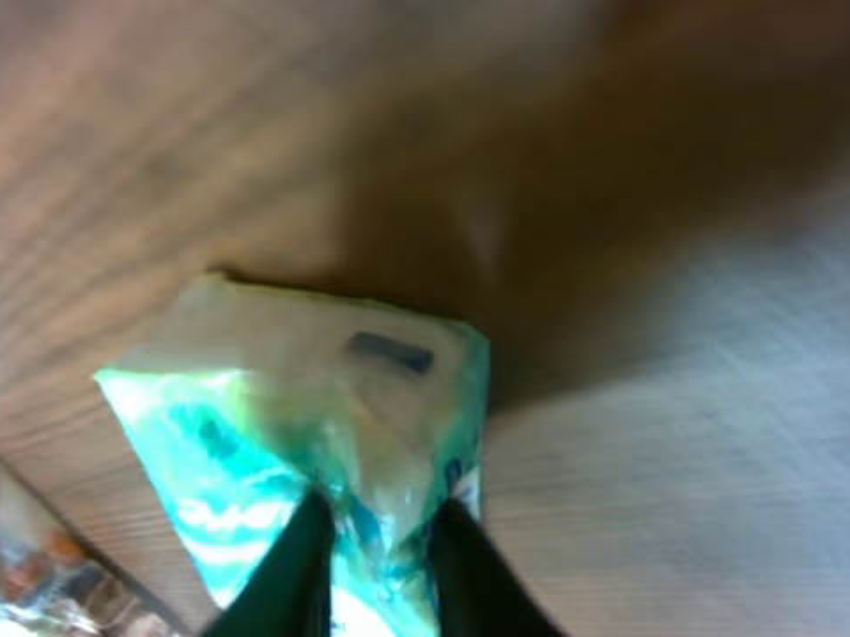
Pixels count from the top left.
Measured against the claw, the teal packet lies left.
